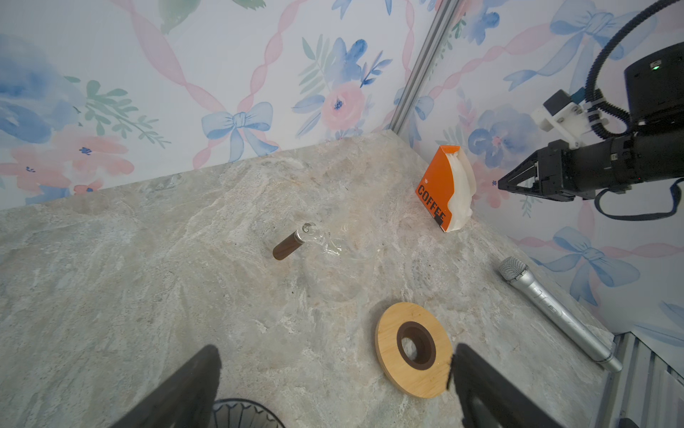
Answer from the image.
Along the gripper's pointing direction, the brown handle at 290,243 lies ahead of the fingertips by 0.231m.
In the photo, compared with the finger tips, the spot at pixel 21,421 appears lower.
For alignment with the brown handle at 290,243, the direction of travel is left.
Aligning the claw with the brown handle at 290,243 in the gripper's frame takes 0.062m left and 0.095m down.
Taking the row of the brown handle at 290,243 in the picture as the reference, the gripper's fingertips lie below it.
